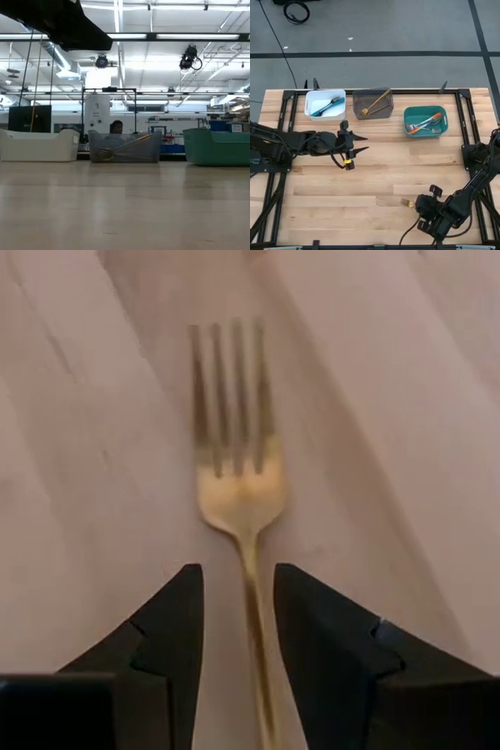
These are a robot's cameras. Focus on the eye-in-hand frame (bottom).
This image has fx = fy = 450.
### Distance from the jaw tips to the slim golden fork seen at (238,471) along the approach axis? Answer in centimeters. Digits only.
3.1

